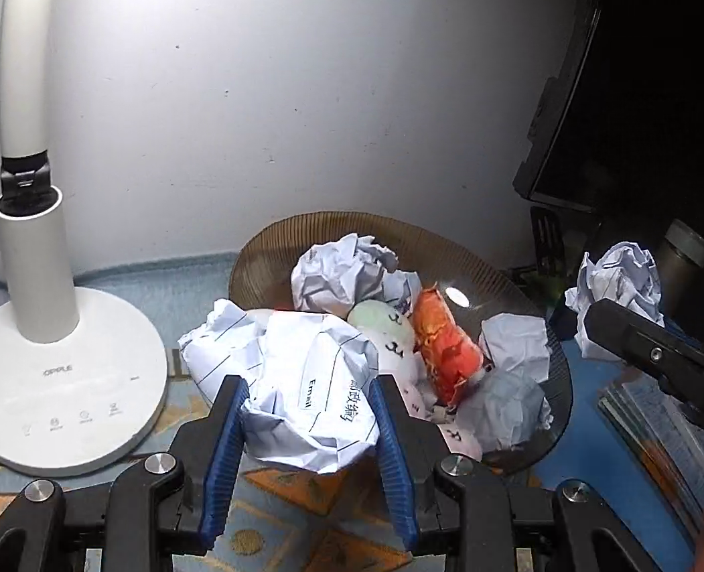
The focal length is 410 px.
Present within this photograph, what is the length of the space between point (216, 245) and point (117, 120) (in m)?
0.140

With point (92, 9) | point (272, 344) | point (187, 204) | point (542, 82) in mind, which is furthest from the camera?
point (542, 82)

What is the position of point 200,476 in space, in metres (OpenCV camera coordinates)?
(-0.029, 0.038, 0.070)

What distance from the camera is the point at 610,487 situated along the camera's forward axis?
0.297m

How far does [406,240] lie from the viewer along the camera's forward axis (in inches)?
15.81

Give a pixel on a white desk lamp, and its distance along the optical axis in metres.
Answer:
[59, 376], 0.210 metres

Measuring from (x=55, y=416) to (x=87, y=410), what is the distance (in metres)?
0.022

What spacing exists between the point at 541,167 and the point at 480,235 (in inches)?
7.74

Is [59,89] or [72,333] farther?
[72,333]

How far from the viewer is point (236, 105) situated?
0.272 meters

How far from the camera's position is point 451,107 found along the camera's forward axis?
35.5cm

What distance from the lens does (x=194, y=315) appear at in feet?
1.040

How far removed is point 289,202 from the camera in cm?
34.9

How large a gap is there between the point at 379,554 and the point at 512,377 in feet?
0.456

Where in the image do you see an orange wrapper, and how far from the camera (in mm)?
[447, 345], 254 mm

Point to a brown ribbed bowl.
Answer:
(451, 234)

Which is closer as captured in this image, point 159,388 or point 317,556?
point 317,556

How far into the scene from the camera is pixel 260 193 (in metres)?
0.329

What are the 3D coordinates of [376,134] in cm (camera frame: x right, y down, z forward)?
(2.4, -13.1, 34.2)

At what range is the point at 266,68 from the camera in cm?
26.4
